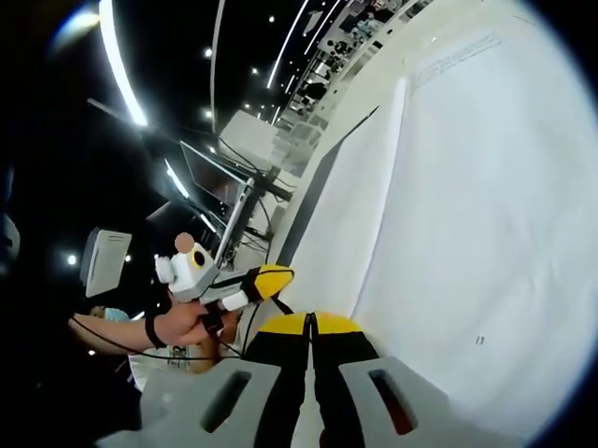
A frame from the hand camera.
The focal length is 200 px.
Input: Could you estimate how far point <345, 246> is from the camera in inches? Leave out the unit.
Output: 6.3
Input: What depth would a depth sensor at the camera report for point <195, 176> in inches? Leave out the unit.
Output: 25.8
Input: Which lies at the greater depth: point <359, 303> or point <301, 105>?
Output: point <301, 105>
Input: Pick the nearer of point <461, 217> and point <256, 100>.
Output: point <461, 217>
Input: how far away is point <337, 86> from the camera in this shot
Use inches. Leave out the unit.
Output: 79.1
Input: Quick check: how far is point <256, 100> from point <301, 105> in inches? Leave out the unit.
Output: 47.3
